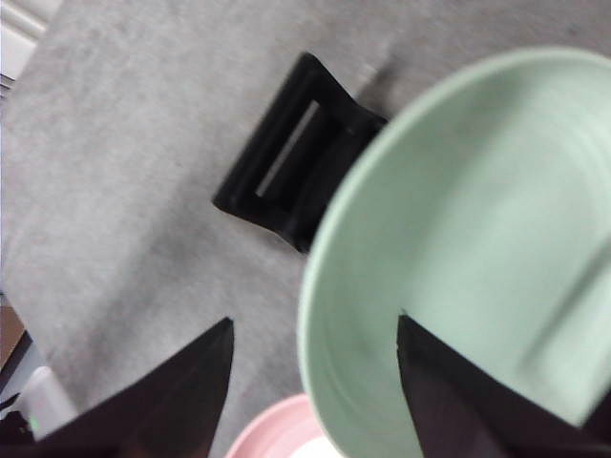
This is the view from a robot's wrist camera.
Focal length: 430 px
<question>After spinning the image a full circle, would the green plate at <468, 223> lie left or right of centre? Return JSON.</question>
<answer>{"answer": "right"}</answer>
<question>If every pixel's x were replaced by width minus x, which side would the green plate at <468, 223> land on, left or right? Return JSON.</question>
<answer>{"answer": "left"}</answer>
